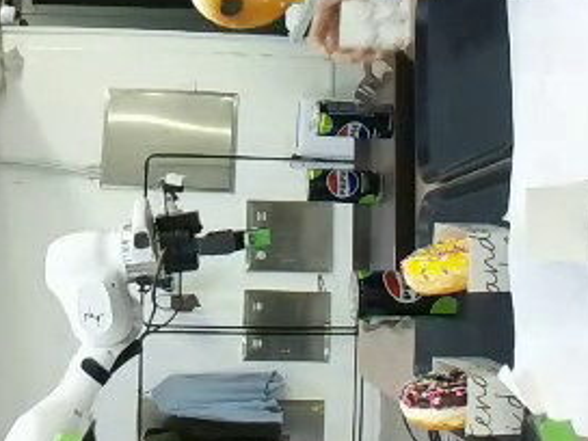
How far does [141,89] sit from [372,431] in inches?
88.57

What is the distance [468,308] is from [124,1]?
13.209ft

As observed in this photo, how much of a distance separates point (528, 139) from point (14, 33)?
163.71 inches

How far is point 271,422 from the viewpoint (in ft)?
12.529

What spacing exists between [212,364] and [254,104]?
142.6 centimetres

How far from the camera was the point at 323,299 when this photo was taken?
4.138m

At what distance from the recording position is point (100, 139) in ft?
13.719

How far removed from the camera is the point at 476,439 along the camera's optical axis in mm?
714

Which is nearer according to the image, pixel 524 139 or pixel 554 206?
pixel 554 206

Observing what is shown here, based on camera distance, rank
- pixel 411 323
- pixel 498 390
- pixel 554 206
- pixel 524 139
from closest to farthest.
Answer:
1. pixel 554 206
2. pixel 524 139
3. pixel 498 390
4. pixel 411 323

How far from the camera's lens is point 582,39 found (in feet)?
1.590

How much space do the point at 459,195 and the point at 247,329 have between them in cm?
336.1

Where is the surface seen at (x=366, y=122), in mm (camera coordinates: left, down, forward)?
(-103, -139, 1102)

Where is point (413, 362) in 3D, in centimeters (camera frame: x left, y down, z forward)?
(-14.5, 17.1, 92.9)

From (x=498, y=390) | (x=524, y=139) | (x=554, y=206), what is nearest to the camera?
(x=554, y=206)

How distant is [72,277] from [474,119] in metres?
0.638

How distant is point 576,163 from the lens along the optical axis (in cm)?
49.0

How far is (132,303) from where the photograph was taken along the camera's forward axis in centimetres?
112.9

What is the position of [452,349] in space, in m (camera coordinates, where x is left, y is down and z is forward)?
(-0.167, 0.135, 0.803)

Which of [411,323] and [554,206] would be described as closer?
[554,206]

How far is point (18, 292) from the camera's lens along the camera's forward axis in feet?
13.255

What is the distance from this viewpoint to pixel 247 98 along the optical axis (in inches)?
168.69
